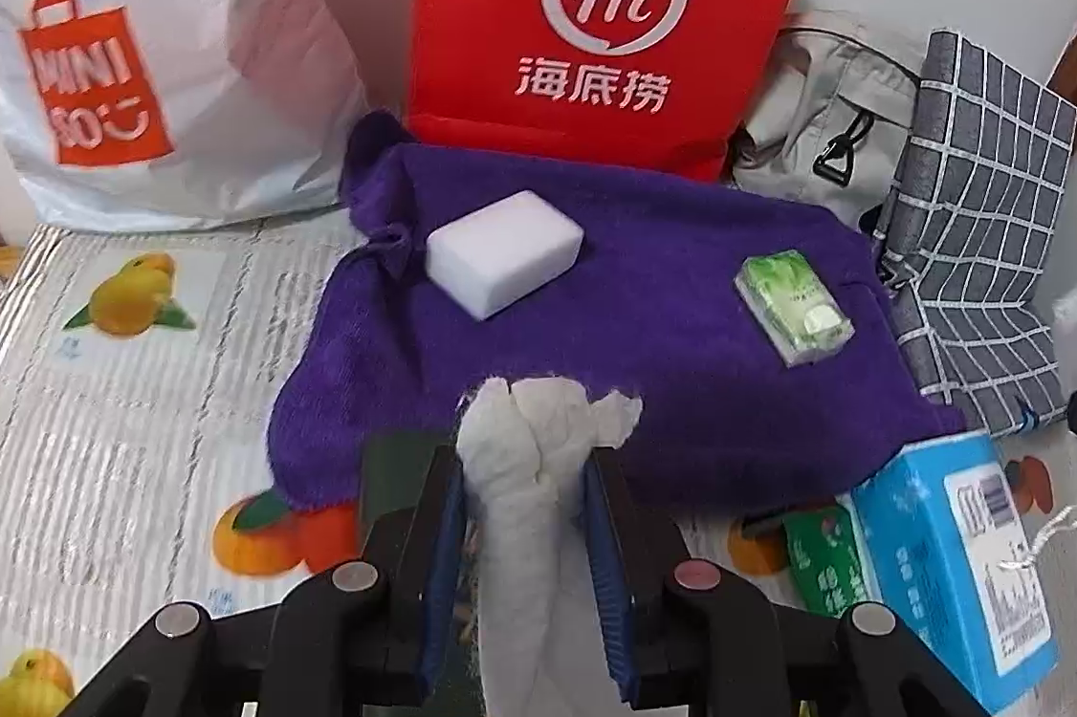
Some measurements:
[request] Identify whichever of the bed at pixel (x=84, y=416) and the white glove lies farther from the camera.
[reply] the bed
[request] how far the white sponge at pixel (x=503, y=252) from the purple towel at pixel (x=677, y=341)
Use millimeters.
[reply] roughly 116 mm
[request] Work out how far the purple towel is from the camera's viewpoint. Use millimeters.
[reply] roughly 342 mm
